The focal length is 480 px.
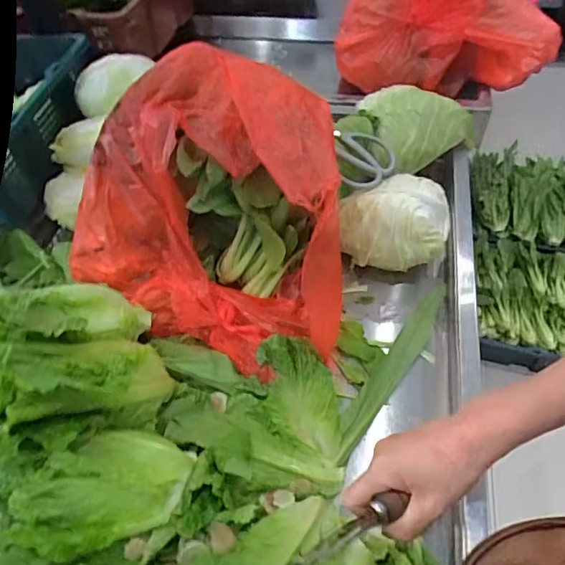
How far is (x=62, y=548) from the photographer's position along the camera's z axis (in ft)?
1.435

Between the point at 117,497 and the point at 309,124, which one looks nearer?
the point at 117,497

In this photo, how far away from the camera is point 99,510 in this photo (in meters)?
0.457

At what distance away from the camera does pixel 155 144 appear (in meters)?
0.567

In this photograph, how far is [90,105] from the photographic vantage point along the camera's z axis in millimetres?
751

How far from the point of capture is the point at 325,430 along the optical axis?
0.587 meters

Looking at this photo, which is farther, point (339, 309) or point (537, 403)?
point (339, 309)

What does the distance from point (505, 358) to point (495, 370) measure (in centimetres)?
5.4

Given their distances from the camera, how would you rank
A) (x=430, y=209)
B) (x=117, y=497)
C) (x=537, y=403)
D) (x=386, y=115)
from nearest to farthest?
(x=537, y=403)
(x=117, y=497)
(x=430, y=209)
(x=386, y=115)

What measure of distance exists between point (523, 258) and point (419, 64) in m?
0.945

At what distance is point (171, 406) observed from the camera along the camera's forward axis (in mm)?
590

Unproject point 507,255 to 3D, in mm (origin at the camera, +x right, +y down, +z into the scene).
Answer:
(908, -108, 1934)

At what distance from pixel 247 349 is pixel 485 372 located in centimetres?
136.8

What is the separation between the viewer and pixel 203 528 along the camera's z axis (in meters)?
0.514

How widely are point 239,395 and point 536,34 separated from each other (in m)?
1.057

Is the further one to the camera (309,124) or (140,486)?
(309,124)

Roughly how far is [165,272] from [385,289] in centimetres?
33.9

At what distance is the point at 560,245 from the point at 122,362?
207.0 centimetres

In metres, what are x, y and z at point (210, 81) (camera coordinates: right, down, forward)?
(-0.092, -0.258, 0.616)

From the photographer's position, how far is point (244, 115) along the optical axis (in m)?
0.604

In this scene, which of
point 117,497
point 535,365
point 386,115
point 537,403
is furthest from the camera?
point 535,365

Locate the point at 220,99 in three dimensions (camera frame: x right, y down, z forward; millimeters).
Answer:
(-78, -230, 603)

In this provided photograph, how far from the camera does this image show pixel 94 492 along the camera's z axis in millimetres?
453
